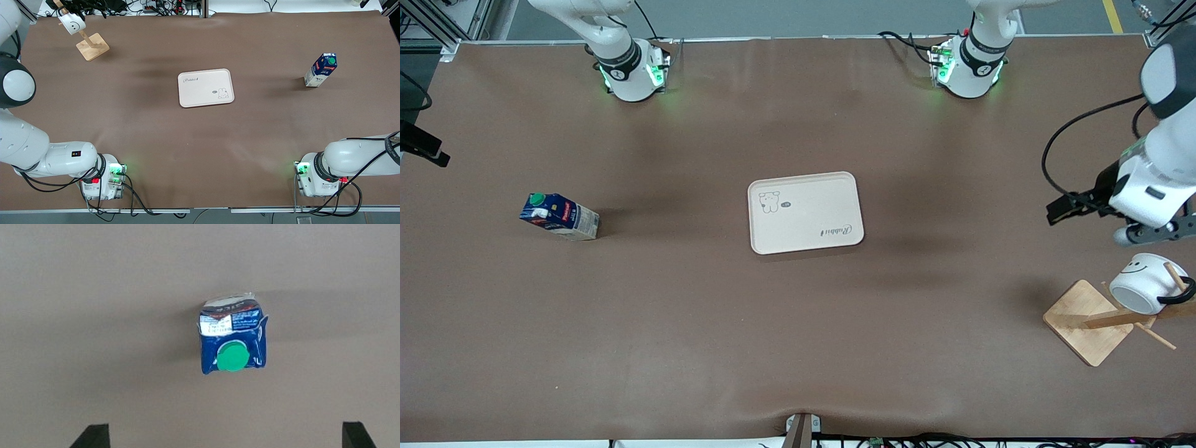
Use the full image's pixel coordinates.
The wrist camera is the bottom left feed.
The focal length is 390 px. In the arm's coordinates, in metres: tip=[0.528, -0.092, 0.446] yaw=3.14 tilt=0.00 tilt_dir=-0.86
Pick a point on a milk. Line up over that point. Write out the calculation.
Milk: at (232, 337)
Going straight down, the gripper lands at: (240, 316)
Offset right in the image ~ -0.008 m
Offset up in the image ~ -0.021 m
Image right, in the arm's axes = (cos(yaw), sin(yaw)) = (cos(3.14), sin(3.14)) = (-1.000, 0.002)
Image up, in the arm's axes = (-sin(yaw), cos(yaw)) = (-0.002, -1.000)
Move = offset right * image right + offset up * image up = -0.008 * (-1.000, 0.002) + (-0.021) * (-0.002, -1.000) = (0.008, 0.021) m
Goal = tip + move = (0.528, -0.092) + (0.008, 0.021) = (0.536, -0.071) m
Length of the move = sqrt(0.008**2 + 0.021**2) = 0.022 m
Lined up before moving (within 0.02 m)? 0.022 >= 0.02, so no
